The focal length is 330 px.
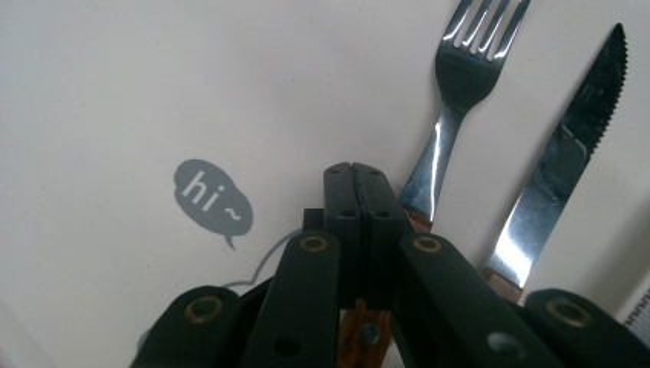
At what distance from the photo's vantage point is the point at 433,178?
111 millimetres

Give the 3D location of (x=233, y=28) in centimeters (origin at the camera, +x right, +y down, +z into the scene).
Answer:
(-3.3, -5.7, 12.1)

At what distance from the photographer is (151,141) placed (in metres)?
0.113

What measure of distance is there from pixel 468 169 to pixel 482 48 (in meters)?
0.046

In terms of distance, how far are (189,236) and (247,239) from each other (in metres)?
0.019

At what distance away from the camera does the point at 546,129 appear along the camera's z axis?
11.4 cm

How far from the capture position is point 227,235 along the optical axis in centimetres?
10.8

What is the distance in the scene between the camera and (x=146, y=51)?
0.392 feet

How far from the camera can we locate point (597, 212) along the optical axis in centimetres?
10.8

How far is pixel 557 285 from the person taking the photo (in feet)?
0.340

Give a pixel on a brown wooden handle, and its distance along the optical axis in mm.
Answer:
(503, 284), 95 mm

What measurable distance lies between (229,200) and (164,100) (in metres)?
0.043

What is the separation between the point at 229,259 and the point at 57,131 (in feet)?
0.247

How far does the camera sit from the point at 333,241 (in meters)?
0.069

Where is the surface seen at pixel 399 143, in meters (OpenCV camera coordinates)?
(0.025, -0.014, 0.113)
